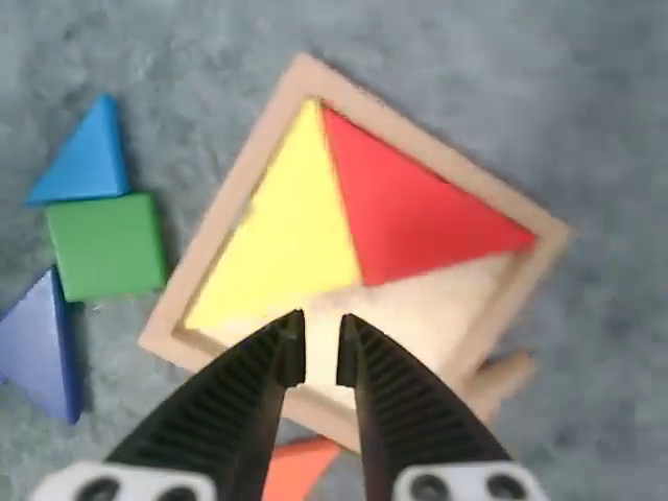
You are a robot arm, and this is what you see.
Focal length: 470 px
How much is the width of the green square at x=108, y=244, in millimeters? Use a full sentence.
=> Side to side, the width of the green square at x=108, y=244 is about 35 mm.
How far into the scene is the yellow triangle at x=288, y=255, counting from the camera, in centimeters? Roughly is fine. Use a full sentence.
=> The range from the camera to the yellow triangle at x=288, y=255 is 17 cm.
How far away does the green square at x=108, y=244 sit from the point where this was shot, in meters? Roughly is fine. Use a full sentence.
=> Looking through the camera, the green square at x=108, y=244 is about 0.17 m away.
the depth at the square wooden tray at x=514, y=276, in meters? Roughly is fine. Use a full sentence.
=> The range from the camera to the square wooden tray at x=514, y=276 is 0.18 m.
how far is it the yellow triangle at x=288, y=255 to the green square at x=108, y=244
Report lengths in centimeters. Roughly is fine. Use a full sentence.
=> The segment joining the yellow triangle at x=288, y=255 and the green square at x=108, y=244 has a length of 6 cm.
